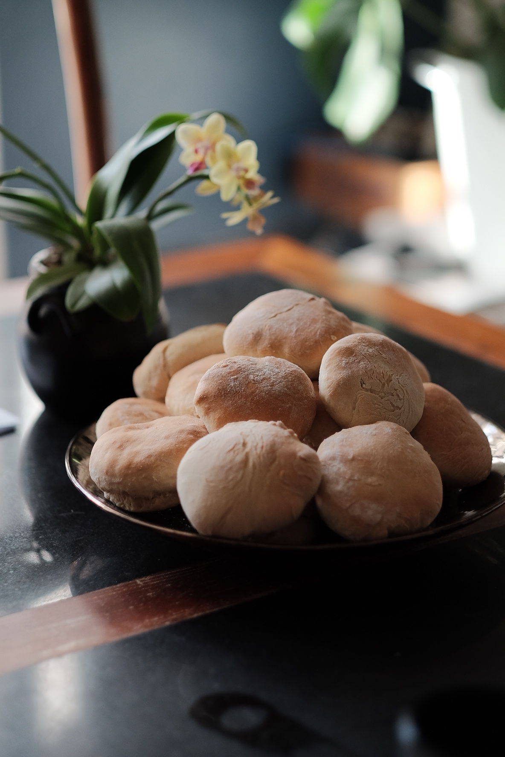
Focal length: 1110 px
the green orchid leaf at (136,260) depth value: 759mm
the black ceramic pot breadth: 108mm
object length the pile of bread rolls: 225mm
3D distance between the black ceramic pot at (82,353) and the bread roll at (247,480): 266mm
